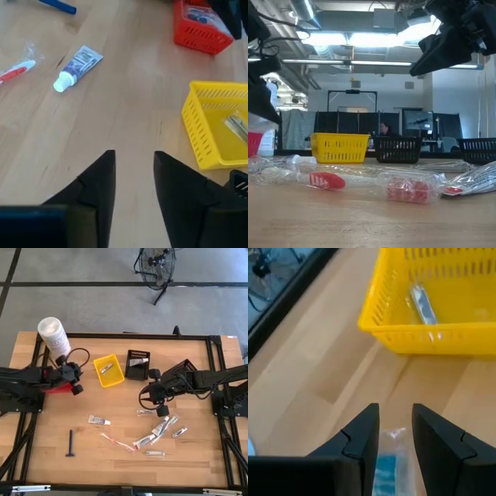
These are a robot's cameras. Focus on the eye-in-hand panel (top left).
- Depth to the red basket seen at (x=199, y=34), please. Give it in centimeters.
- 37.8cm
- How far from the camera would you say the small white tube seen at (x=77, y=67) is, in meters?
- 0.308m
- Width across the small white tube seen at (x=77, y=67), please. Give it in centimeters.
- 2.7cm
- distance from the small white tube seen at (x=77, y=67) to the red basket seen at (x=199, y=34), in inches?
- 8.7in
